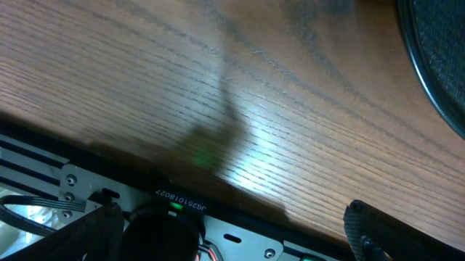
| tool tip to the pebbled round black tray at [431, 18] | 18 centimetres. |
